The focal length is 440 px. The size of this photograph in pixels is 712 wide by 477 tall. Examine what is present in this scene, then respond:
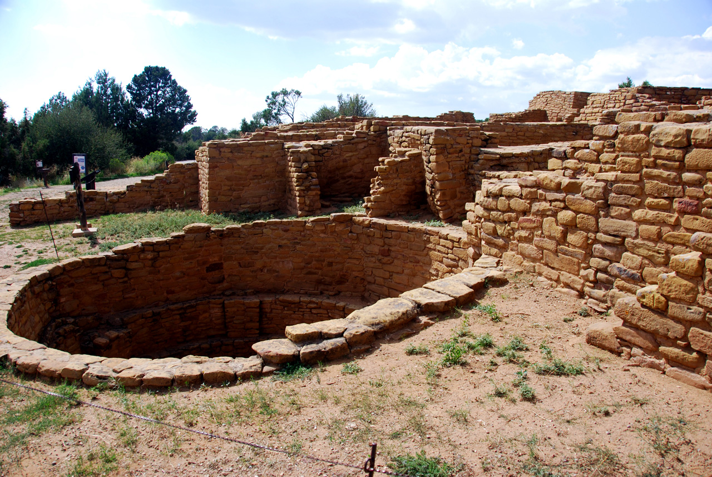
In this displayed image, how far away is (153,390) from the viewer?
4.43 m

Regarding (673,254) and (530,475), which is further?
(673,254)

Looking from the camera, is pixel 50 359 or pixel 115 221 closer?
pixel 50 359

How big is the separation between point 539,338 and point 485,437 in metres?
1.61

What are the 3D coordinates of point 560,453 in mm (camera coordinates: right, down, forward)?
(1381, 1450, 2939)

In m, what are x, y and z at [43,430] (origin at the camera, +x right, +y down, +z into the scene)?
(-2.65, 1.63, 3.69)

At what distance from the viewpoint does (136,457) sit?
333cm

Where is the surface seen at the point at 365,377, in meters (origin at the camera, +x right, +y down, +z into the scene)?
(0.09, 1.34, 4.21)

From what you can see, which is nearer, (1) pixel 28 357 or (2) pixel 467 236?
(1) pixel 28 357

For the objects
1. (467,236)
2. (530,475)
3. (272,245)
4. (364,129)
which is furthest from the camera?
(364,129)

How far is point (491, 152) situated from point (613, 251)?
4904mm

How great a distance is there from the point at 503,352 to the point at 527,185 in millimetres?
2395

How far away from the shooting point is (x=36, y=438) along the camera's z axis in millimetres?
3594

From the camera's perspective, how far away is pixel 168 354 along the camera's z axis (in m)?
9.34

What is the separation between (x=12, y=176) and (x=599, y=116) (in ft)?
101

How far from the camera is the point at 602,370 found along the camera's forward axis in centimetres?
382

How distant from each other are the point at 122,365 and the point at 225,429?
1.90 metres

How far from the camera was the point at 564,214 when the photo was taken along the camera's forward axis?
5.09 meters

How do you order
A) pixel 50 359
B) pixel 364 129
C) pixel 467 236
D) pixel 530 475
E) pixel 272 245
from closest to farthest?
pixel 530 475
pixel 50 359
pixel 467 236
pixel 272 245
pixel 364 129

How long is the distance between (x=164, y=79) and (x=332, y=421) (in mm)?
46253

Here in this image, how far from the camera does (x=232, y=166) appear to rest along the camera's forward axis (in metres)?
11.6

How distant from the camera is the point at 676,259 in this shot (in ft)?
12.0

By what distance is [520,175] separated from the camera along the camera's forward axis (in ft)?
23.2
